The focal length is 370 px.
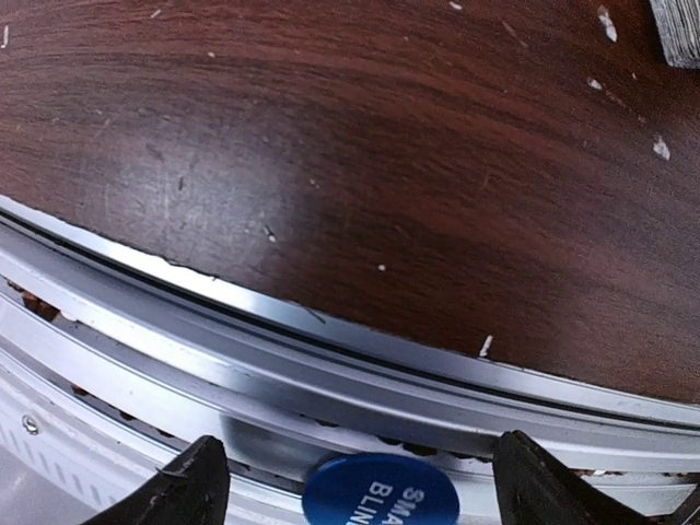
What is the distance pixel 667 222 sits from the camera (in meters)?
0.074

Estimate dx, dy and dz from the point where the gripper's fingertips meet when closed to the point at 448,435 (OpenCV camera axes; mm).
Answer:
(25, -5, 2)

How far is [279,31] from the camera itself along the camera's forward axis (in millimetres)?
69

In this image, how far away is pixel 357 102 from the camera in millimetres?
72

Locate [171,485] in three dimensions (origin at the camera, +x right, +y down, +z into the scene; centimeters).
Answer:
(-4.1, 5.0, 6.6)

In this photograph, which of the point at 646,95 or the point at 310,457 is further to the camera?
the point at 310,457

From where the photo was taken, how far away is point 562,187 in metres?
0.074

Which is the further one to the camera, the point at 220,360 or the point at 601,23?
the point at 220,360

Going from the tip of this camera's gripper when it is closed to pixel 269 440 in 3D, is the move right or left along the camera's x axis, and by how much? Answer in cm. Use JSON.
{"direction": "left", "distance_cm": 2.7}

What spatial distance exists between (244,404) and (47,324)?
0.248 ft

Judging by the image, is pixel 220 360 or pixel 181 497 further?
pixel 220 360

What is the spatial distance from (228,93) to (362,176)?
3.5cm

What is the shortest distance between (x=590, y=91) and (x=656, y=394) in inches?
3.83

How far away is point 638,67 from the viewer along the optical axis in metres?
0.064

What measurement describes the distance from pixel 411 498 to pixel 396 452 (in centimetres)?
1.7

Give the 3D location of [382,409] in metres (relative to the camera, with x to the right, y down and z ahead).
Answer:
(0.007, 0.039, 0.092)

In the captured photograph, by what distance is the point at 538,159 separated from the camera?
7.3cm

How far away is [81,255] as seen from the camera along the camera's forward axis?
8.9 centimetres

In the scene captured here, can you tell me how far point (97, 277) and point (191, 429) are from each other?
54 mm

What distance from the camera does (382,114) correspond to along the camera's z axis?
0.073m

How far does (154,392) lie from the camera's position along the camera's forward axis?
96 millimetres

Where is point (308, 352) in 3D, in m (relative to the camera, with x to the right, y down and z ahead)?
(-0.012, 0.023, 0.091)

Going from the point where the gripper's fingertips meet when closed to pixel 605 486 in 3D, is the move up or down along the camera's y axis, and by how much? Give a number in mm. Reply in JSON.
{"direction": "down", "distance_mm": 32}

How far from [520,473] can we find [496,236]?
0.063 m

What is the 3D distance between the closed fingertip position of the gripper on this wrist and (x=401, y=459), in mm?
12
